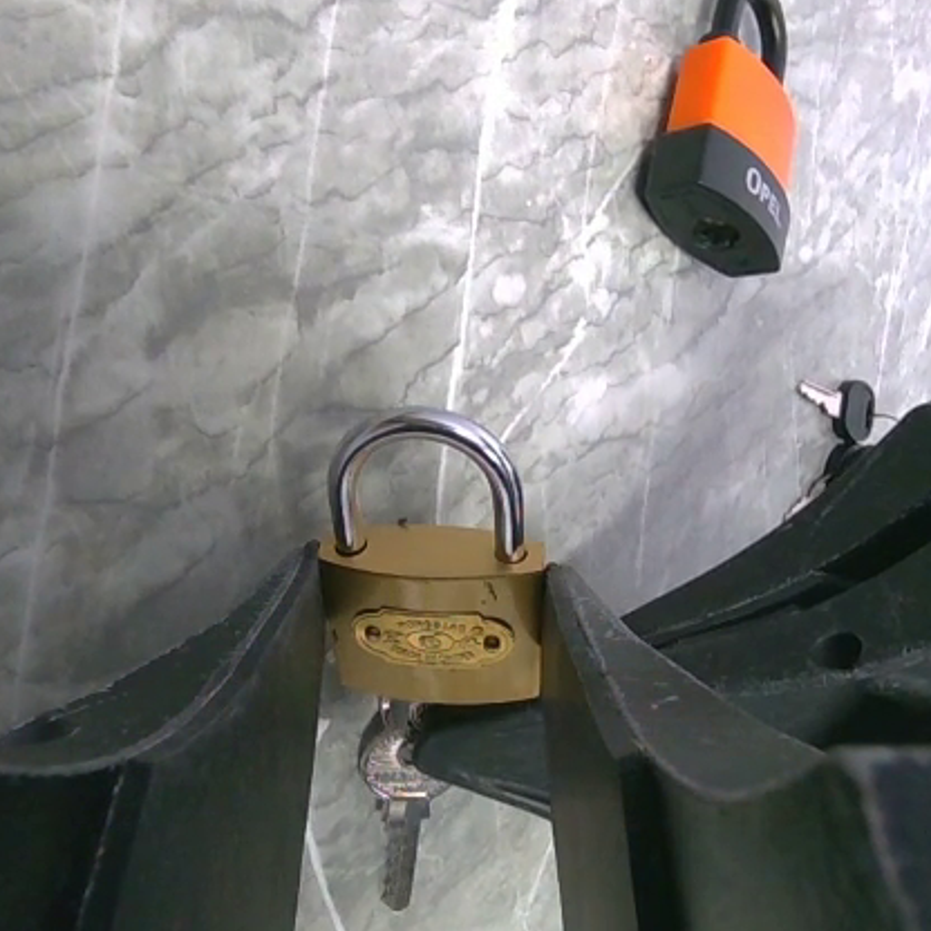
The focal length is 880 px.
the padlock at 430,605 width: 36 mm
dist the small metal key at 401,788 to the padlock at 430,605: 58 mm
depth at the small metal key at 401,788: 179 mm
